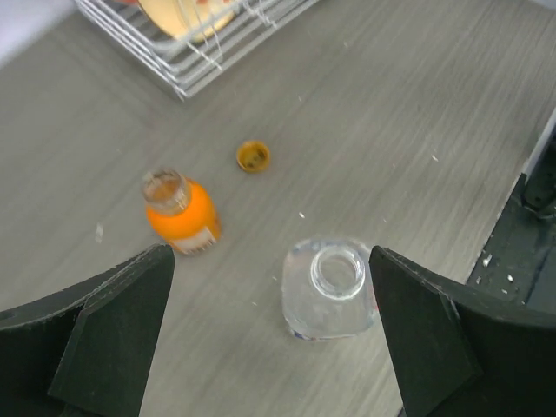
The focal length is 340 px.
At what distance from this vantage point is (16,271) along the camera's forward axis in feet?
1.263

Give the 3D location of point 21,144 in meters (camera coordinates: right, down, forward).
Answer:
(-0.345, -0.088, 0.452)

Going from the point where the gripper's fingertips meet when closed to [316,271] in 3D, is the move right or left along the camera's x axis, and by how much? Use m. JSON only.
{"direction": "right", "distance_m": 0.025}

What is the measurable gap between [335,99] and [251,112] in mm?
117

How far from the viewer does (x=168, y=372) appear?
34.1 cm

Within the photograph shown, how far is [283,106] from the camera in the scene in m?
0.465

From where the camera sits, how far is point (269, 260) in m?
0.383

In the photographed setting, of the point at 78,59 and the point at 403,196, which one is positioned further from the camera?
the point at 78,59

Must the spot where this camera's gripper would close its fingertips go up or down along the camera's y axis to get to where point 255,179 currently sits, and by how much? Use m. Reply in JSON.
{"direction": "up", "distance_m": 0.056}

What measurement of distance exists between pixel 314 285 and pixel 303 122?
12.00 inches

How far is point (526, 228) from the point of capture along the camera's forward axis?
38.9 cm

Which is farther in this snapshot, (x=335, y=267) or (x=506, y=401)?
(x=335, y=267)

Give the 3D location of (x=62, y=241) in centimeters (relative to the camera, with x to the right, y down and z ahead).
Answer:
(-25.4, 3.6, 39.8)

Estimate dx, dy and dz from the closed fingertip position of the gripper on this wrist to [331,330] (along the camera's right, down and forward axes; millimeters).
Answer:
(35, 54, 57)

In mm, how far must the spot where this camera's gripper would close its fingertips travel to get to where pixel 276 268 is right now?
235

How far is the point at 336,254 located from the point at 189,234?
177 mm

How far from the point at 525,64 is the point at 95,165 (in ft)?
2.006

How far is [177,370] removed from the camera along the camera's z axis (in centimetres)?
34.1

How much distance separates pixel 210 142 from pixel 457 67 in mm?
367

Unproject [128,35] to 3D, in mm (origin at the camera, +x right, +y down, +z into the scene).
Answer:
(-185, -215, 414)

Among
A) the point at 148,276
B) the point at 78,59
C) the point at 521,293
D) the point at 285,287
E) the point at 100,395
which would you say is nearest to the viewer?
the point at 100,395

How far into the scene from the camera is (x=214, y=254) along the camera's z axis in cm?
38.7

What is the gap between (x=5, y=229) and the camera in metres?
0.405

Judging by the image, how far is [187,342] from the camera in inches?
13.82

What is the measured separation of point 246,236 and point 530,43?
50.6cm

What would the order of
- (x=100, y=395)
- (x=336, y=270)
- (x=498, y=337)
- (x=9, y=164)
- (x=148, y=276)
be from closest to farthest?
1. (x=498, y=337)
2. (x=100, y=395)
3. (x=148, y=276)
4. (x=336, y=270)
5. (x=9, y=164)

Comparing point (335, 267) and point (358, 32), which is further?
point (358, 32)
